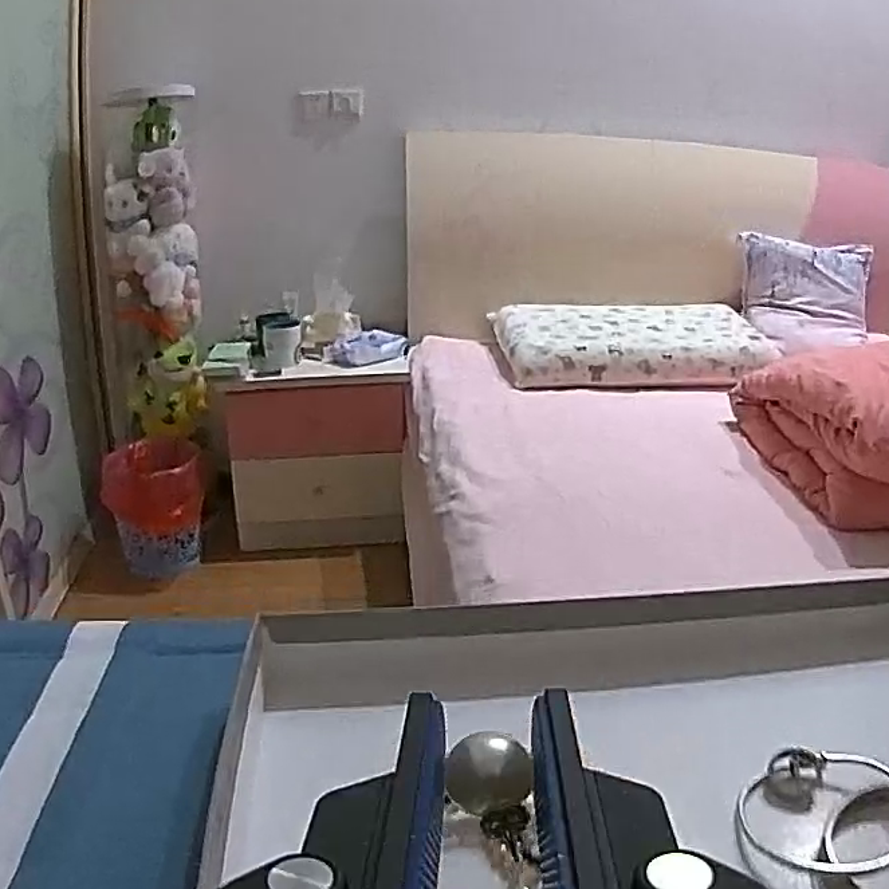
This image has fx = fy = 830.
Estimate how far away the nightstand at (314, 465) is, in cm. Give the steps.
Physical span ≈ 46.1 cm
Endpoints: (308, 362), (319, 547)
Span in pixels = √((319 - 308)² + (547 - 362)²) = 185 px
Depth = focal length × physical span / span in pixels = 830 × 46.1 / 185 = 206.8 cm
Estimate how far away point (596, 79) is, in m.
2.013
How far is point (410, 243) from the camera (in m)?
2.064
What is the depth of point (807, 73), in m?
2.055
